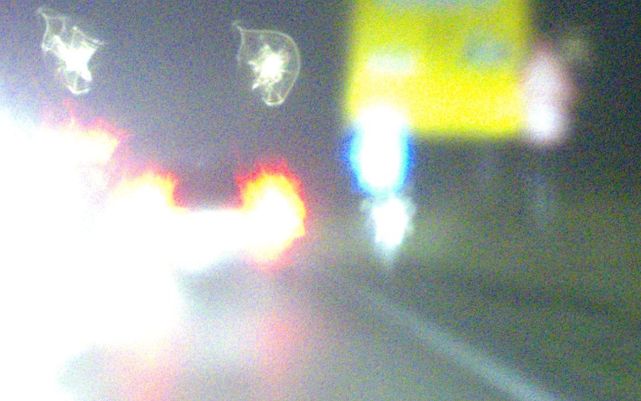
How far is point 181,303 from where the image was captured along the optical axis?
69.6 feet

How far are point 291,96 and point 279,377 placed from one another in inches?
211

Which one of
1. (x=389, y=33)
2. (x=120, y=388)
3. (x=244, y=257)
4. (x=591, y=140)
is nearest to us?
(x=120, y=388)

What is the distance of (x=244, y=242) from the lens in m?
21.3

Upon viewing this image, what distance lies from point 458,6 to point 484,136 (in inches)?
99.9

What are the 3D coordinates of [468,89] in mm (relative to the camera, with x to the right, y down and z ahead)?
(2854, -2129, 40874)

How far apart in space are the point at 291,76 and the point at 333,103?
3.09ft

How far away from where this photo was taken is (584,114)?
31837 mm

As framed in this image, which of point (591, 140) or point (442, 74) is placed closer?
point (591, 140)

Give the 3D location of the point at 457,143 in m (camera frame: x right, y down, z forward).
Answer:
(2.65, -1.10, 40.83)

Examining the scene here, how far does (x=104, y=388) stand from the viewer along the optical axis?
46.8 feet

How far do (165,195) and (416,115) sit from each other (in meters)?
19.9

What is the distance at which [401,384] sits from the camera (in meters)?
40.7

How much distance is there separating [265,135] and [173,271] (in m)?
19.6

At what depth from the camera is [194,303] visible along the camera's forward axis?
833 inches

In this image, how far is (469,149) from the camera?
134ft

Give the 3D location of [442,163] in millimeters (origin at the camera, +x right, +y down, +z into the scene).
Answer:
(2355, -706, 40804)

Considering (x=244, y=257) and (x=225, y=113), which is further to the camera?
(x=225, y=113)

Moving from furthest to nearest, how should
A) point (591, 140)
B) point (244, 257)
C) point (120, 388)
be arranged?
point (591, 140)
point (244, 257)
point (120, 388)

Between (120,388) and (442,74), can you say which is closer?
(120,388)

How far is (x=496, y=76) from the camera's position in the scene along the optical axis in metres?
40.9

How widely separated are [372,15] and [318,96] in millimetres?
1879

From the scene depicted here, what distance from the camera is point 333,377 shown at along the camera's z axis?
40802mm
